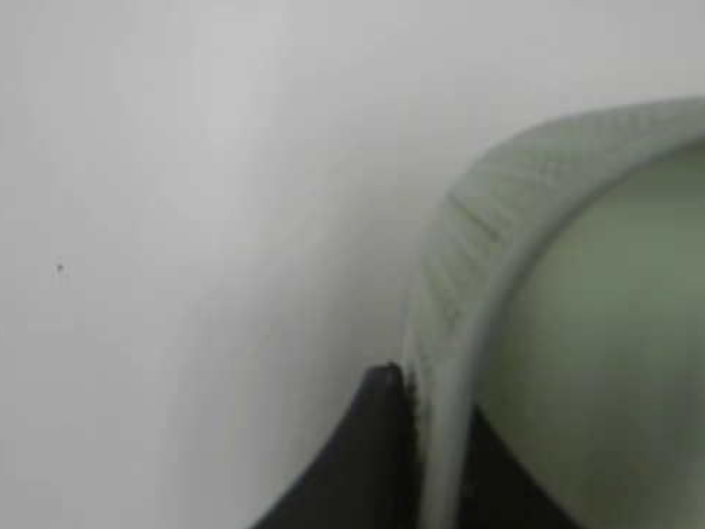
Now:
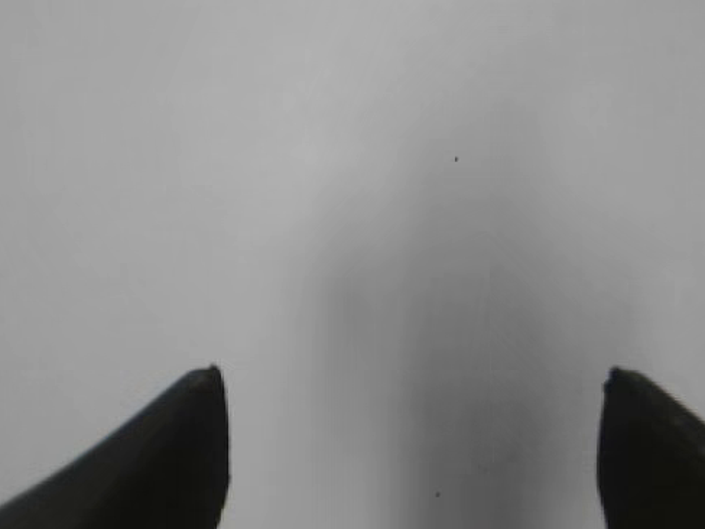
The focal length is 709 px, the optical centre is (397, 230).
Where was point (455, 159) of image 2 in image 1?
[65, 265]
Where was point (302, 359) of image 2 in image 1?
out of view
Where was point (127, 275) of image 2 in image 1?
out of view
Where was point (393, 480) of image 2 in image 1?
out of view
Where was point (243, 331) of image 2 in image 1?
out of view
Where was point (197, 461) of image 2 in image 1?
on the gripper
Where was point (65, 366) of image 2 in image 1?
out of view
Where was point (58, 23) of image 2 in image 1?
out of view
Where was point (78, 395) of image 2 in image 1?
out of view
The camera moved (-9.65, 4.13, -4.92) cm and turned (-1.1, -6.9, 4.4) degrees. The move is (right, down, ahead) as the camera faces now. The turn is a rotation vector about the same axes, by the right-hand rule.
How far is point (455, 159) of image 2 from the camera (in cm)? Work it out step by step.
In image 1: (65, 265)
Lens distortion: small
Corrected for the turn = (65, 265) rotated by (1.1, 6.9, -4.4) degrees = (167, 271)
Disparity in x = 167 - 455 = -288 px
Pixels from centre = 167 - 397 = -230 px
Depth = (focal length * move right - pixels from centre * move ahead) / disparity = (709 * (-9.65) - (-230) * (-4.92)) / (-288) = (-6841.85 - 1131.6) / (-288) = -7973.45 / (-288) = 27.7 cm
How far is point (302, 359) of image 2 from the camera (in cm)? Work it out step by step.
In image 1: out of view, so can't triangulate
Depth by eye ≈ 28.6 cm
